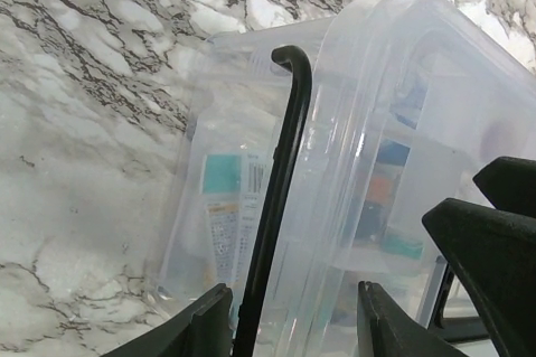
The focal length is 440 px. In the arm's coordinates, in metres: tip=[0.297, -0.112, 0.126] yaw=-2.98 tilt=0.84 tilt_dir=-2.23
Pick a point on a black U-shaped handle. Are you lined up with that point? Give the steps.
Black U-shaped handle: pixel (292, 58)
Going straight down, the gripper lands at: (294, 293)
Offset right in the image ≈ 0.003 m
Offset up in the image ≈ 0.074 m
Image right, in the arm's axes = (cos(yaw), sin(yaw)) = (cos(-2.98), sin(-2.98)) = (-0.987, -0.161)
Image up, in the arm's axes = (-sin(yaw), cos(yaw)) = (0.161, -0.987)
Move = offset right · image right + offset up · image up = 0.003 · (-0.987, -0.161) + 0.074 · (0.161, -0.987) = (0.009, -0.074) m
Target = tip + move = (0.297, -0.112) + (0.009, -0.074) = (0.306, -0.186) m
Distance to move = √(0.009² + (-0.074)²) = 0.075 m
Lined up (within 0.02 m)? 0.075 ≥ 0.02, so no
